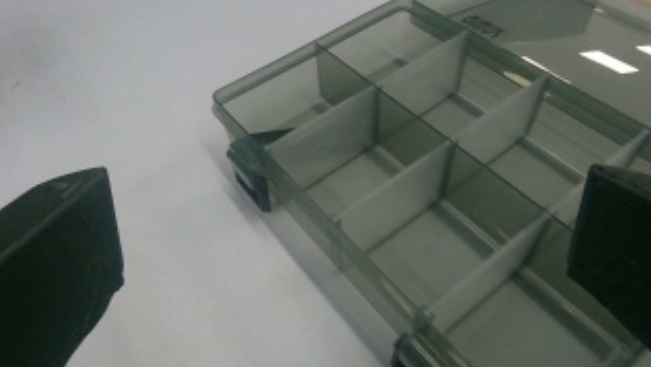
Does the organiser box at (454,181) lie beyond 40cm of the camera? Nope.
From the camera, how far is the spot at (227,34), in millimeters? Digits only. 323
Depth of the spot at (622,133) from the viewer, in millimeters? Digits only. 195
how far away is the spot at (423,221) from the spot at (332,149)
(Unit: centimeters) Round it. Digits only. 6
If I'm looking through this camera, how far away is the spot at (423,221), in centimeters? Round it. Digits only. 22
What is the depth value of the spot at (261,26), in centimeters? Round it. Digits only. 33
